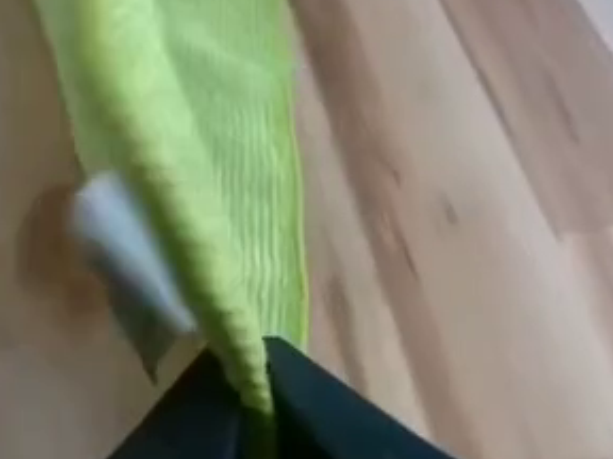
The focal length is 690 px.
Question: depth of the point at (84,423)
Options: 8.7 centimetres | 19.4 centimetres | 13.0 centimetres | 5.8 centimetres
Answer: 13.0 centimetres

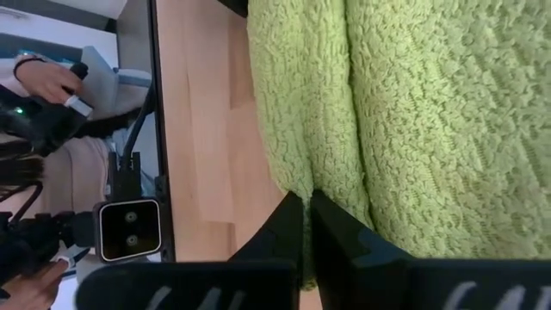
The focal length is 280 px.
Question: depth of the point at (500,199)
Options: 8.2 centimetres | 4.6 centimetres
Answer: 8.2 centimetres

